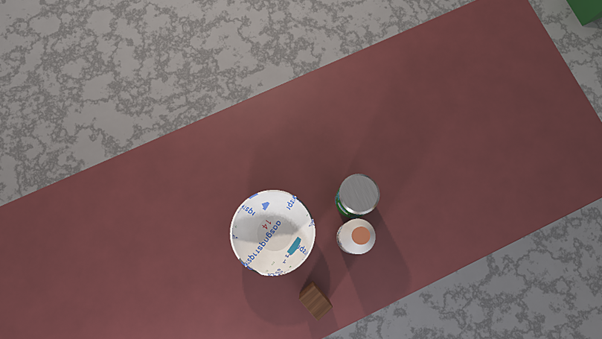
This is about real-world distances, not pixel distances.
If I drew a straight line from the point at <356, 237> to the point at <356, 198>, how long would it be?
8 cm

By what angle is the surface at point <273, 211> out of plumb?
49°

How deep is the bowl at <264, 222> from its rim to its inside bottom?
6 cm

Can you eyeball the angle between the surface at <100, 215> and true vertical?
90°

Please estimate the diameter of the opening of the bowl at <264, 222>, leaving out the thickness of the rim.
15 cm

